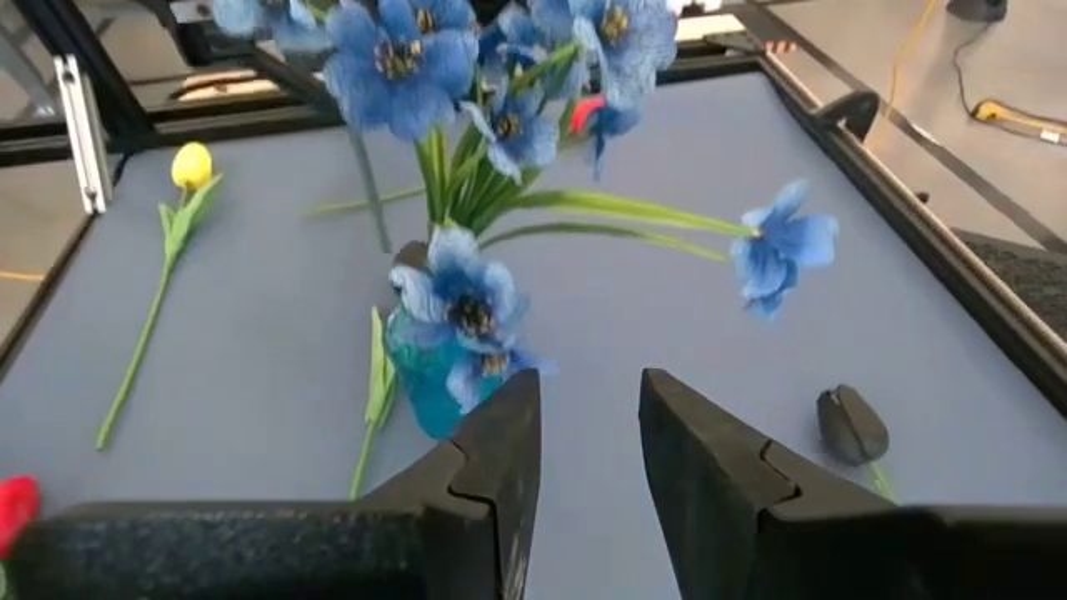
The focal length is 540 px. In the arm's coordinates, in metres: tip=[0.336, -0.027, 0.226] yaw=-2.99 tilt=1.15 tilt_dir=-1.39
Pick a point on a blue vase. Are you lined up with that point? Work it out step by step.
Blue vase: pixel (424, 364)
Where the gripper would land, going straight down: below the image
Offset right in the image ≈ -0.084 m
Offset up in the image ≈ 0.124 m
Image right, in the arm's axes = (cos(yaw), sin(yaw)) = (cos(-2.99), sin(-2.99)) = (-0.989, -0.151)
Image up, in the arm's axes = (-sin(yaw), cos(yaw)) = (0.151, -0.989)
Move = offset right · image right + offset up · image up = -0.084 · (-0.989, -0.151) + 0.124 · (0.151, -0.989) = (0.102, -0.110) m
Target = tip + move = (0.336, -0.027) + (0.102, -0.110) = (0.438, -0.137) m
Length of the move = √(0.102² + (-0.110)²) = 0.150 m
Lined up (within 0.02 m)? 0.150 ≥ 0.02, so no
